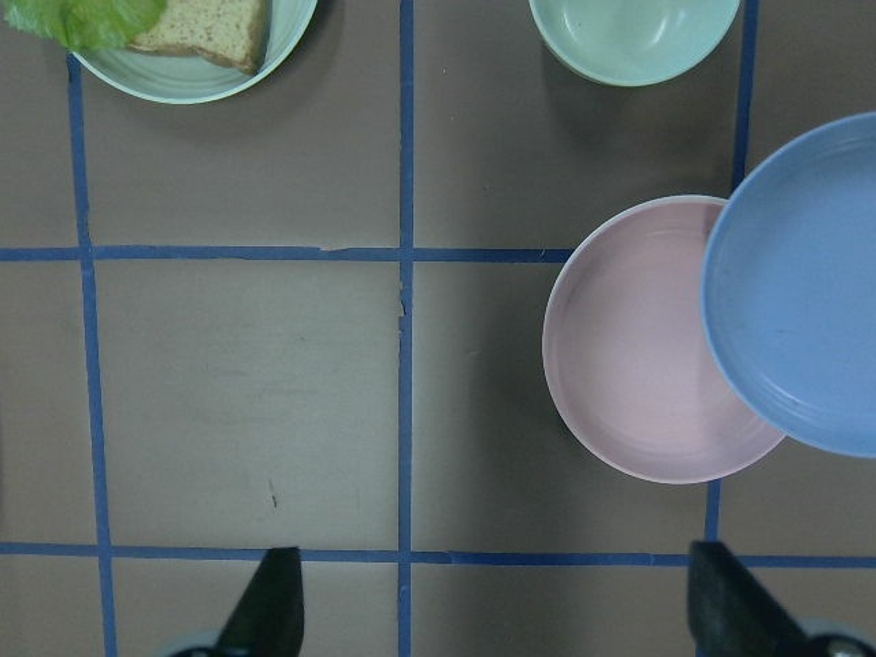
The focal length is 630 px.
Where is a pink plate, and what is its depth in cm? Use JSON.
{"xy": [639, 393], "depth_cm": 48.0}
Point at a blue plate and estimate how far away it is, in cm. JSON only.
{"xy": [789, 266], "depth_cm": 39.7}
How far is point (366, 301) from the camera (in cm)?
48.1
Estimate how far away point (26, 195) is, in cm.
47.4
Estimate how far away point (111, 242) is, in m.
0.48
